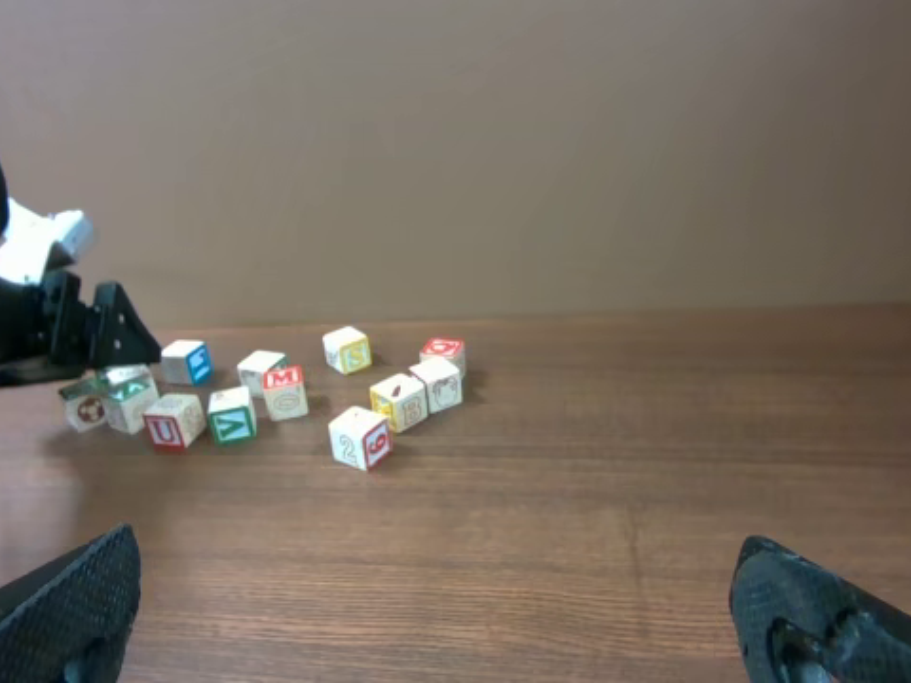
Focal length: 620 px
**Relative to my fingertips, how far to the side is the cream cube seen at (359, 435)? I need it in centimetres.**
left: 5 centimetres

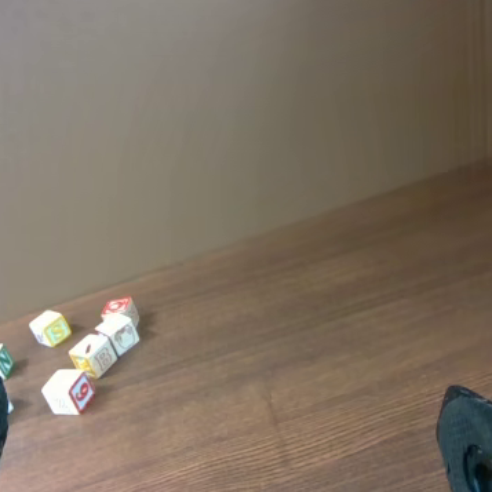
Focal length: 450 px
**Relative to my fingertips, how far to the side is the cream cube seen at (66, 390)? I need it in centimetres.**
left: 14 centimetres

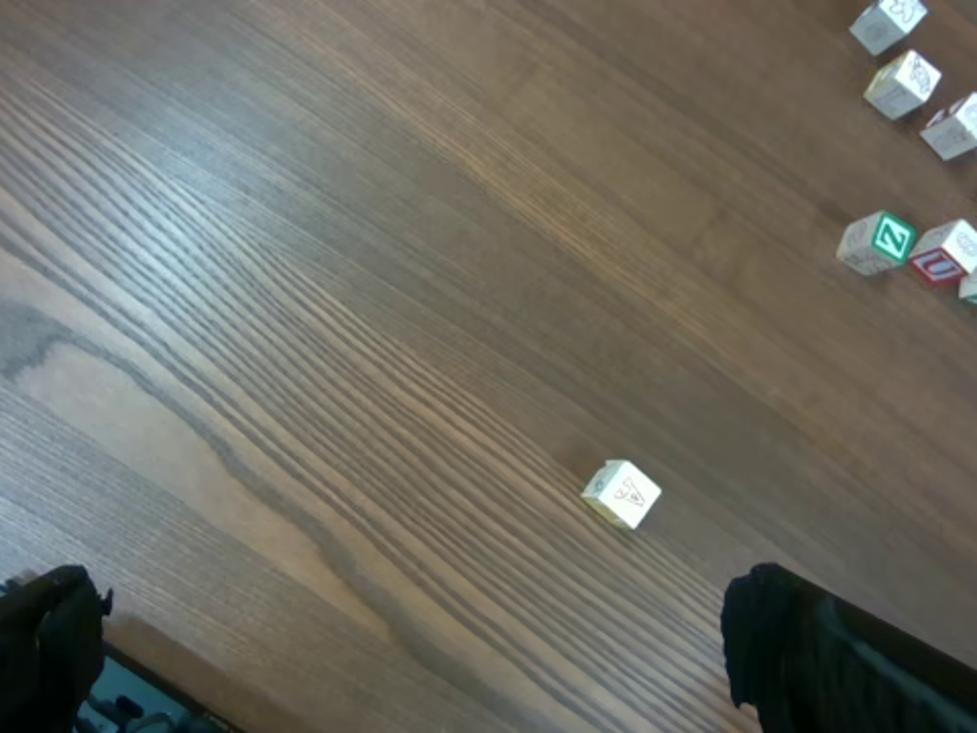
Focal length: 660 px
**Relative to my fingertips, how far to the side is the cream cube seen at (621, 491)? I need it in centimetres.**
right: 12 centimetres

